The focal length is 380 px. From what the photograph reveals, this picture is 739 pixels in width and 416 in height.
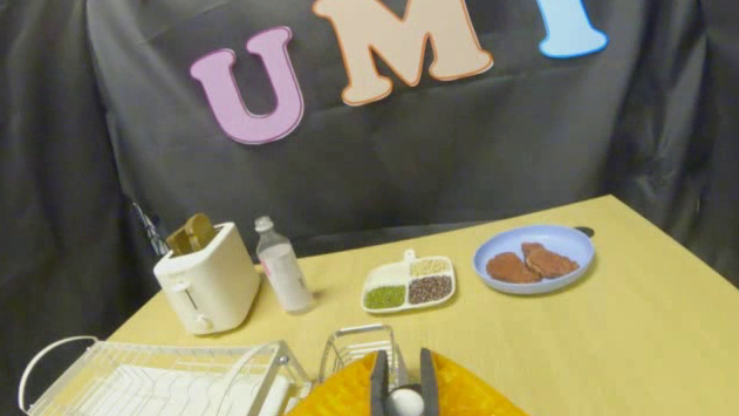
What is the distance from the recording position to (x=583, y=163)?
784mm

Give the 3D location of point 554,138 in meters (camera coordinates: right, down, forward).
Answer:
(0.424, -0.184, 0.800)

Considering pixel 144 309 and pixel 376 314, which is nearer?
pixel 376 314

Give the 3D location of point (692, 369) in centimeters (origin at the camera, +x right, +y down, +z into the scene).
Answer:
(35.5, 21.3, 27.5)

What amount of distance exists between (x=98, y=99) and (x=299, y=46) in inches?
28.22

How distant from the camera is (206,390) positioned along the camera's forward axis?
46.2 cm

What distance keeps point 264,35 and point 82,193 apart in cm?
74.0

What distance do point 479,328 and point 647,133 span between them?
683mm

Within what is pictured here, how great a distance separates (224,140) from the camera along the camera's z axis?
0.986 meters

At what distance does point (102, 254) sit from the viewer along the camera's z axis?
945 mm

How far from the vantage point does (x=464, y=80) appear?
2.680 feet

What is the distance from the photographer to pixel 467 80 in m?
0.815

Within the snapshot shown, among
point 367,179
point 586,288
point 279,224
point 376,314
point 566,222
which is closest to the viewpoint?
point 586,288

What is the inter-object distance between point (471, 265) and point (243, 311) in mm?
434

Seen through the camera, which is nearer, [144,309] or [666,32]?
[666,32]

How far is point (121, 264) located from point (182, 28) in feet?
2.677

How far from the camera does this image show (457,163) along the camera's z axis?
89.0 cm

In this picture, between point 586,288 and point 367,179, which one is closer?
point 586,288

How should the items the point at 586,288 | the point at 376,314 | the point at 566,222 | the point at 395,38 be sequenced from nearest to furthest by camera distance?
the point at 586,288 < the point at 376,314 < the point at 566,222 < the point at 395,38

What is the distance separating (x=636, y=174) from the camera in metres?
0.765

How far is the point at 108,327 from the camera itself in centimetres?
89.9

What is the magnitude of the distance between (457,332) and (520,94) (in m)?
0.620

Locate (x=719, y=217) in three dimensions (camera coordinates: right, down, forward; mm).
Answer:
(907, 31, 690)
